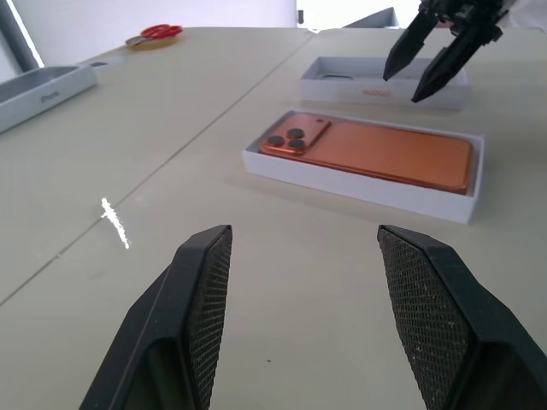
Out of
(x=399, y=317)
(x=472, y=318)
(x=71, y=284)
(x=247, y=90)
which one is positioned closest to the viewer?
(x=472, y=318)

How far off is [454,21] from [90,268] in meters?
0.342

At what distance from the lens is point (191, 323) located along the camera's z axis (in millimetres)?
61

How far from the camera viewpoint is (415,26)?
0.992ft

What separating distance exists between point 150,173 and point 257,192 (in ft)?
0.358

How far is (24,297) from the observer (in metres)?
0.213

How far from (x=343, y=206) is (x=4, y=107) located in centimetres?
43.4

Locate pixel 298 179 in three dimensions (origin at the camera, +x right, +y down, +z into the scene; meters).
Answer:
(0.020, -0.023, 0.273)

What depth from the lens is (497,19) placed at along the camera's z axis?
262mm

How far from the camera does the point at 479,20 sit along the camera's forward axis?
263mm

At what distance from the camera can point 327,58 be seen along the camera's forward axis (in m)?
0.451

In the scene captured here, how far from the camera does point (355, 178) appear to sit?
24.5cm

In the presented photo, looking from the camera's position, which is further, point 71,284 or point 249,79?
point 249,79

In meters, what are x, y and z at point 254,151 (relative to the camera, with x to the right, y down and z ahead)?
(-0.018, -0.051, 0.303)

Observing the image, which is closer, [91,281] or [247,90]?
[91,281]

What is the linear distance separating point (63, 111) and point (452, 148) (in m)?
0.486

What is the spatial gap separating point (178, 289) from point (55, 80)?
1.727 ft

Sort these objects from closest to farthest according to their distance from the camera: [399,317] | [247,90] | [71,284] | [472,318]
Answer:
[472,318] → [399,317] → [71,284] → [247,90]

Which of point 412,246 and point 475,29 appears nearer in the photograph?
point 412,246

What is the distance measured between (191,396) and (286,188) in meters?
0.221

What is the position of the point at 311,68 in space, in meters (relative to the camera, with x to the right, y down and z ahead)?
(0.048, -0.177, 0.425)

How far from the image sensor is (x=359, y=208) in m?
0.251

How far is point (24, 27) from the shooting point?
2.683 ft
